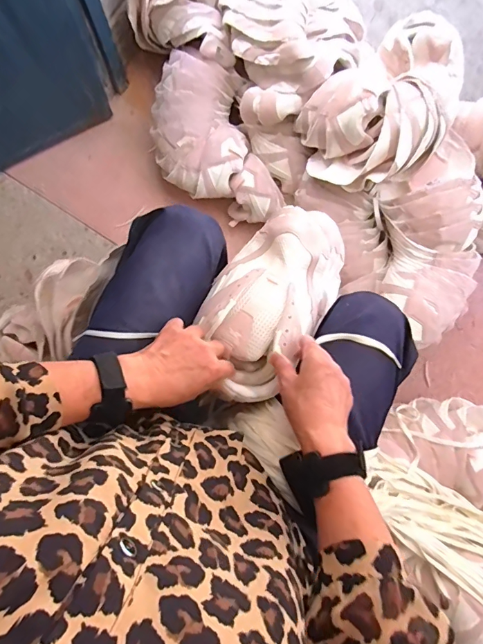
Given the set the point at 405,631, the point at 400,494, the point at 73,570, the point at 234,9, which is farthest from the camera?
the point at 234,9

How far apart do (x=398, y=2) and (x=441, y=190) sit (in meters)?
0.793

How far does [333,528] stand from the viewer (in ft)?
1.071

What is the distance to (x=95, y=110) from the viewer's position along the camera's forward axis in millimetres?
959

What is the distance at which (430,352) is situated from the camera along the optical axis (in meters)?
0.912

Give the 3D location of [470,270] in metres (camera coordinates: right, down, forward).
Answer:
(0.435, -0.098, 0.782)

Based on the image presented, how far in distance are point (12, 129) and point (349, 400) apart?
2.938ft

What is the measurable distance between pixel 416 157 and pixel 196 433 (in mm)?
652

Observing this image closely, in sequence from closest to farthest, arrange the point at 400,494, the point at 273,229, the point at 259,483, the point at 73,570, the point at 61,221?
the point at 73,570
the point at 259,483
the point at 273,229
the point at 400,494
the point at 61,221

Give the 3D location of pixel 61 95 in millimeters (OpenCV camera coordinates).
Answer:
(-371, -468, 852)

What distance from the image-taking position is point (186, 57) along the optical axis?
0.892 m

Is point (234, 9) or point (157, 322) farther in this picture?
point (234, 9)

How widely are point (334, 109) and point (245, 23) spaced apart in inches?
10.95

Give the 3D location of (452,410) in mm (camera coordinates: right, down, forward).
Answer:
(406, 169, 792)

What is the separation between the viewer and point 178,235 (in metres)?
0.486

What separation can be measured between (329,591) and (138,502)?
0.155 m

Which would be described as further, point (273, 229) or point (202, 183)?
point (202, 183)

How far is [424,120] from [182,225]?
51.6 centimetres

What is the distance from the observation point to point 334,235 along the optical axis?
574 mm

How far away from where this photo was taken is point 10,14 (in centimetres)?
69.7

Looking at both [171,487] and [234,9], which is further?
[234,9]

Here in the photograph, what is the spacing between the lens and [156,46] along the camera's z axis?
3.187 feet

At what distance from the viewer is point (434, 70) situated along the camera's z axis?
2.501 feet
